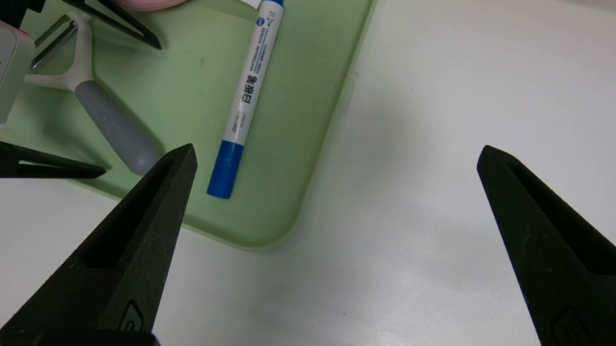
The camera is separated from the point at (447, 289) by 23.8cm.
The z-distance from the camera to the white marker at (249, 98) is 24.8cm.
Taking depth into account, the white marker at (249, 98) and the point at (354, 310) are 15.8cm apart.
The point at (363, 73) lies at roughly 25.6cm from the camera.
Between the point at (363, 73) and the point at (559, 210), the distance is 19.1cm.
